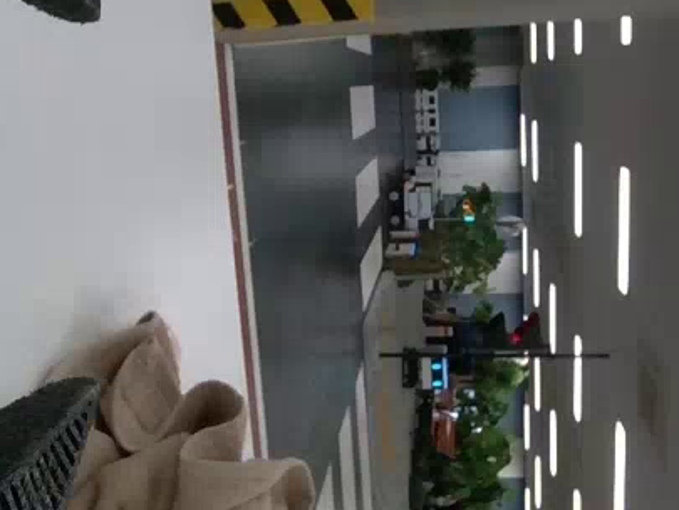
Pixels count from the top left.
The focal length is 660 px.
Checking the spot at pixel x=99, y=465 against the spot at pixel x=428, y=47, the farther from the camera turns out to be the spot at pixel x=428, y=47.
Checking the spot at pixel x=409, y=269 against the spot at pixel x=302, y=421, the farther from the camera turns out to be the spot at pixel x=409, y=269.
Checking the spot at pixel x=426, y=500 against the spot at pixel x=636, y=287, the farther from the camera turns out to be the spot at pixel x=426, y=500.
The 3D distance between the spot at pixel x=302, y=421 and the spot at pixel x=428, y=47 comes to 7.91 metres.
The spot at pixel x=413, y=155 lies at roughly 11.33 metres from the camera.
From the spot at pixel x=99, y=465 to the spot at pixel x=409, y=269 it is 8.76 metres.
